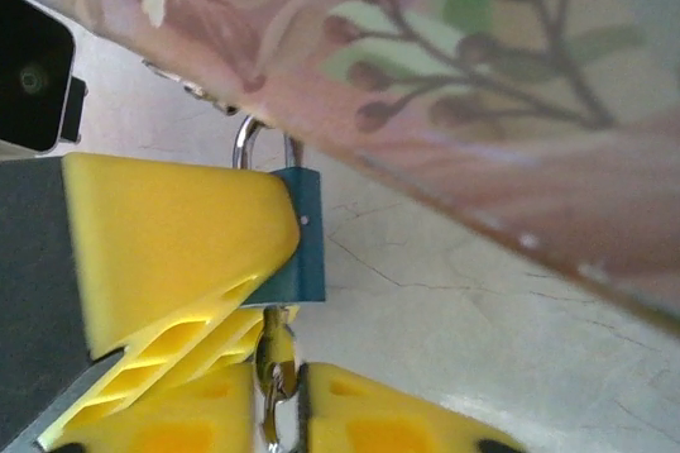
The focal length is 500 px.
Operator: How far does the hand have to reach forward to get level with the key?
Robot: 0.7 cm.
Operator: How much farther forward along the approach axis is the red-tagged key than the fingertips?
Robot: This image doesn't seem to have a red-tagged key in it.
